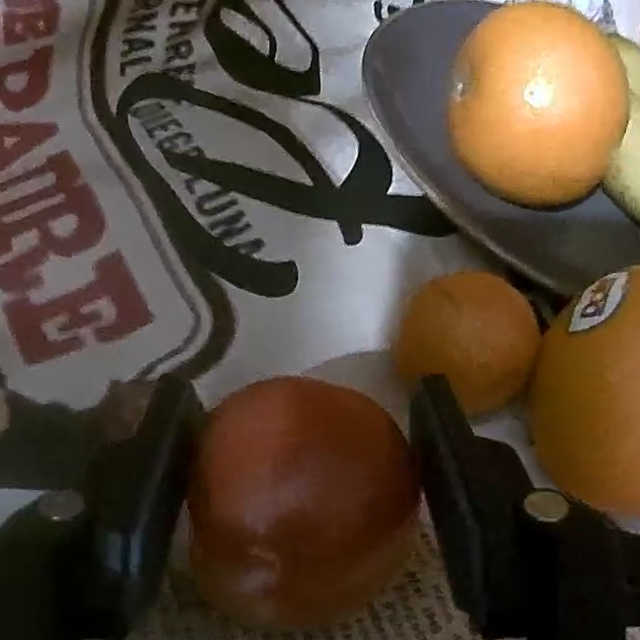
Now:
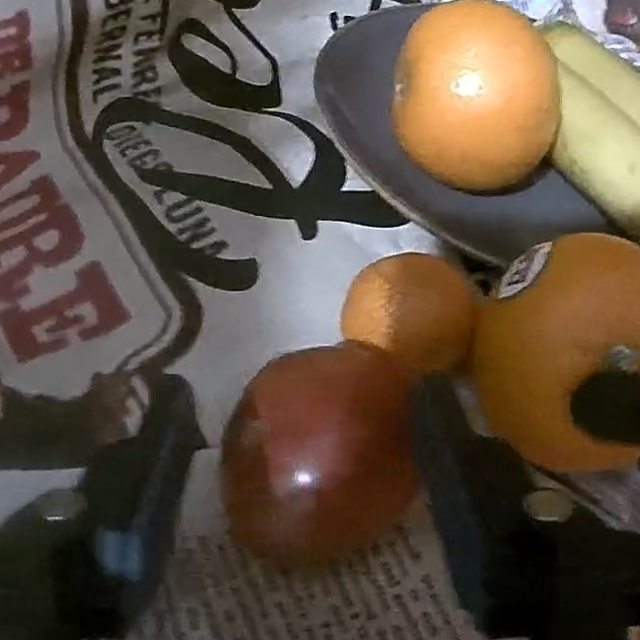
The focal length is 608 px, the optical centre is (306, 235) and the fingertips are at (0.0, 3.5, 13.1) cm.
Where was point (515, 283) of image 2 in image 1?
[590, 315]
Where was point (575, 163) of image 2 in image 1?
[628, 185]
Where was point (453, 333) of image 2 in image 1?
[514, 363]
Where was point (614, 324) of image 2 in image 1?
out of view
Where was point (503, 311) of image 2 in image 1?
[575, 345]
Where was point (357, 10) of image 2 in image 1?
[402, 0]
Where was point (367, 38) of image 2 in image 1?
[419, 31]
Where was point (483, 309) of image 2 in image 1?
[549, 339]
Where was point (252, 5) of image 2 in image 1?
out of view
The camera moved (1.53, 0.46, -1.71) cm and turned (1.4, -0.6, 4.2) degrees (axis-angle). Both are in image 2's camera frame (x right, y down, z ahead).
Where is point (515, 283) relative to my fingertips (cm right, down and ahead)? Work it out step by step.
In image 1: (590, 315)
Lens distortion: too large to triangulate
Estimated depth ≈ 14.3 cm
Right of the camera ≈ 5.1 cm
Down from the camera ≈ 1.2 cm
Offset = (right, down, depth) − fingertips = (5.1, 1.2, 14.3) − (0.0, 3.5, 13.1) = (5.1, -2.3, 1.2) cm
Is that point where the fingertips would close? no
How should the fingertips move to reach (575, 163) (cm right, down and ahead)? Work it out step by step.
In image 1: (628, 185)
Lens distortion: too large to triangulate
Estimated depth ≈ 21.3 cm
Right of the camera ≈ 10.2 cm
Down from the camera ≈ -2.7 cm
Offset = (right, down, depth) − fingertips = (10.2, -2.7, 21.3) − (0.0, 3.5, 13.1) = (10.2, -6.2, 8.2) cm
Is that point where the fingertips would close? no
